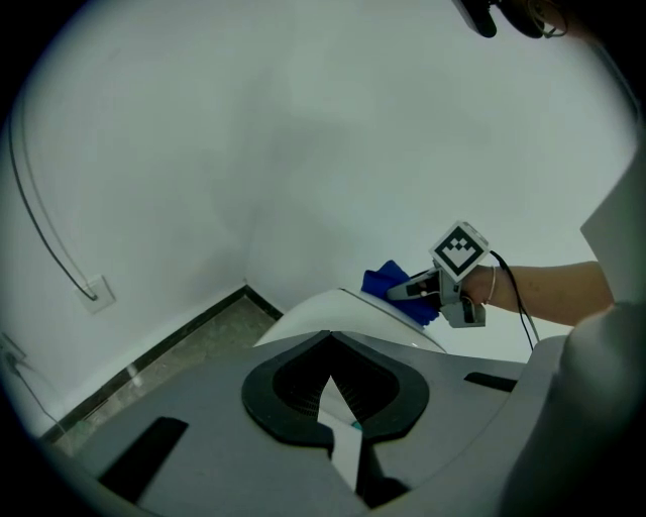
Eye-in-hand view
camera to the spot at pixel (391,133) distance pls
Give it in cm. 34.5
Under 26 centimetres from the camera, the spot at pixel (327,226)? No
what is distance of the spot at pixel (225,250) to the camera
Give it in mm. 538
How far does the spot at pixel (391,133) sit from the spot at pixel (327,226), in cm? 35.0
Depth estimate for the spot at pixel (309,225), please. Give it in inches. 21.0
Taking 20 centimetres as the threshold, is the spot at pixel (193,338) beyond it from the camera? Yes
